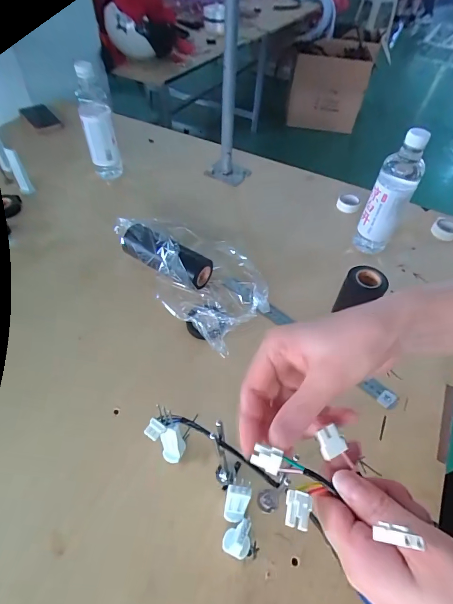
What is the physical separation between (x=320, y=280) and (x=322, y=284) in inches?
0.40

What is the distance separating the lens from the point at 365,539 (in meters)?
0.19

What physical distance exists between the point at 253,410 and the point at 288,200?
0.72 m

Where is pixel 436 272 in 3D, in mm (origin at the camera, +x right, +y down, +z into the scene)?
(392, -56, 649)

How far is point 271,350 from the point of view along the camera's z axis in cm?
25.3

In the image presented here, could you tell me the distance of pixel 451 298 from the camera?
0.26 metres

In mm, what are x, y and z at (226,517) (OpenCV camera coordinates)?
(0, 244, 391)

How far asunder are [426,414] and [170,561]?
0.37m

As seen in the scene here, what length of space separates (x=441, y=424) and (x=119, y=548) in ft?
1.39

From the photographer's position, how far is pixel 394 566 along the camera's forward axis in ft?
0.59

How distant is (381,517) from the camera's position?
198mm

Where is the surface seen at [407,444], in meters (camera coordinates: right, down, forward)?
(0.240, 0.190, 0.461)

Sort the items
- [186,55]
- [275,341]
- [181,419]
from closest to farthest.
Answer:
[275,341] < [181,419] < [186,55]

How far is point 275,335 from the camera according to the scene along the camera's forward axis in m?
0.25

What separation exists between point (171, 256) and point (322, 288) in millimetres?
302

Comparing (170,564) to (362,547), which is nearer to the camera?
(362,547)

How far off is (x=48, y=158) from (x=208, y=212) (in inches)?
16.56

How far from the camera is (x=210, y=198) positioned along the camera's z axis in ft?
2.83

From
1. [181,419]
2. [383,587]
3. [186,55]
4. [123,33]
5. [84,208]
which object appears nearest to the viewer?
[383,587]

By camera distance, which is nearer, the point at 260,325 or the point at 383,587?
the point at 383,587

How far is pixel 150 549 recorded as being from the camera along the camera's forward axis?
37.6cm

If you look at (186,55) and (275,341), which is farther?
(186,55)

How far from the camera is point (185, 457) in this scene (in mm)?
431
